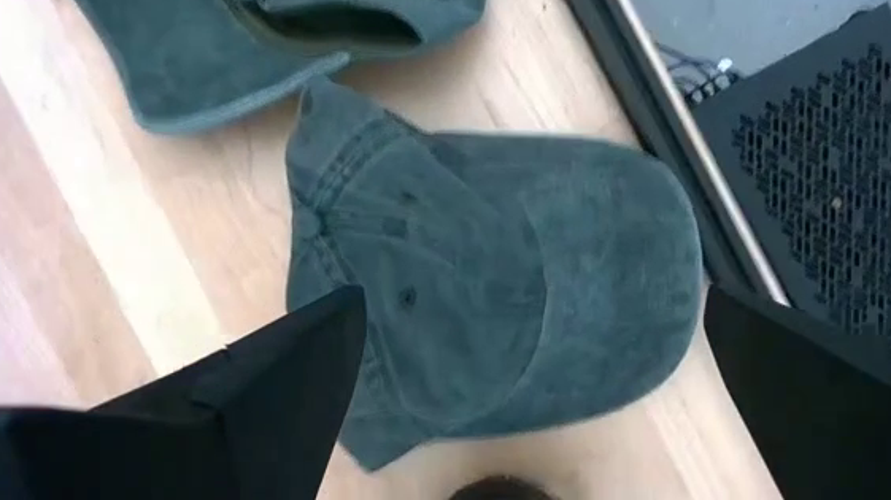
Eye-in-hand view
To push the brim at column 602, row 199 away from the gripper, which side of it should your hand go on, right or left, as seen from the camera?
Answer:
left
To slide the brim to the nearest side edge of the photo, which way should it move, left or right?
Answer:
right
